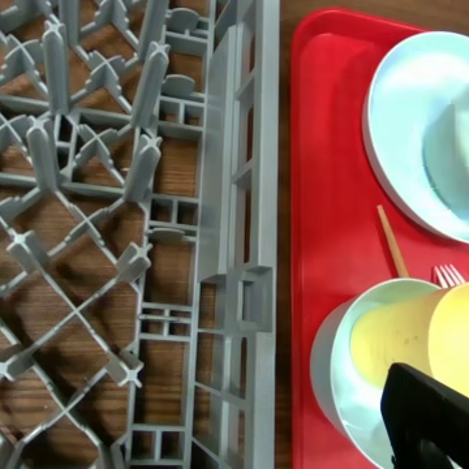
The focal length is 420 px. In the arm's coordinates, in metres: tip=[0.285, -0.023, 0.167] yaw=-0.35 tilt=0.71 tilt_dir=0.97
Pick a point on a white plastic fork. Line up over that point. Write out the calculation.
White plastic fork: pixel (447, 275)
Going straight down, the gripper lands at: (119, 351)
Gap right in the image ≈ 0.255 m
Gap up in the image ≈ 0.057 m
Image right, in the arm's axes = (cos(yaw), sin(yaw)) = (cos(-0.35), sin(-0.35)) = (0.939, -0.343)
Image up, in the arm's axes = (-sin(yaw), cos(yaw)) = (0.343, 0.939)
Move = gap right · image right + gap up · image up = 0.255 · (0.939, -0.343) + 0.057 · (0.343, 0.939) = (0.259, -0.034) m
New position = tip + move = (0.285, -0.023) + (0.259, -0.034) = (0.544, -0.057) m
Distance to move = √(0.259² + (-0.034)²) = 0.261 m
Lined up before moving (within 0.02 m)? 0.261 ≥ 0.02, so no
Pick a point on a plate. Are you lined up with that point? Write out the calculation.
Plate: pixel (435, 63)
Going straight down, the gripper lands at: (119, 351)
Gap right in the image ≈ 0.262 m
Gap up in the image ≈ 0.242 m
Image right, in the arm's axes = (cos(yaw), sin(yaw)) = (cos(-0.35), sin(-0.35)) = (0.939, -0.343)
Image up, in the arm's axes = (-sin(yaw), cos(yaw)) = (0.343, 0.939)
Move = gap right · image right + gap up · image up = 0.262 · (0.939, -0.343) + 0.242 · (0.343, 0.939) = (0.329, 0.137) m
New position = tip + move = (0.285, -0.023) + (0.329, 0.137) = (0.614, 0.114) m
Distance to move = √(0.329² + 0.137²) = 0.356 m
Lined up (within 0.02 m)? 0.356 ≥ 0.02, so no
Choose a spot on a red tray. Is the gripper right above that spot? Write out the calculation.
Red tray: pixel (343, 39)
Going straight down, the gripper lands at: (119, 351)
Gap right in the image ≈ 0.179 m
Gap up in the image ≈ 0.255 m
Image right, in the arm's axes = (cos(yaw), sin(yaw)) = (cos(-0.35), sin(-0.35)) = (0.939, -0.343)
Image up, in the arm's axes = (-sin(yaw), cos(yaw)) = (0.343, 0.939)
Move = gap right · image right + gap up · image up = 0.179 · (0.939, -0.343) + 0.255 · (0.343, 0.939) = (0.256, 0.178) m
New position = tip + move = (0.285, -0.023) + (0.256, 0.178) = (0.541, 0.155) m
Distance to move = √(0.256² + 0.178²) = 0.312 m
Lined up (within 0.02 m)? 0.312 ≥ 0.02, so no
